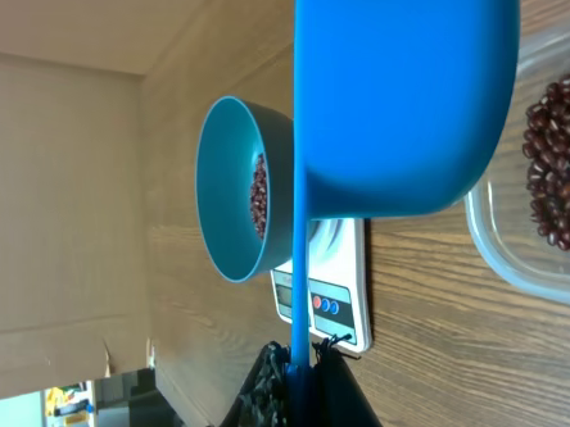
Q: Roughly how far is point (x=380, y=291) from point (x=448, y=28) in the actual scene?
A: Around 302 mm
Q: Compute the depth of point (x=380, y=291) in camera coordinates.
A: Around 363 mm
Q: depth check: point (x=4, y=318) vs point (x=443, y=50), which is farther
A: Point (x=4, y=318)
Q: Where along the depth axis is point (x=448, y=28), counting from the camera?
A: Around 86 mm
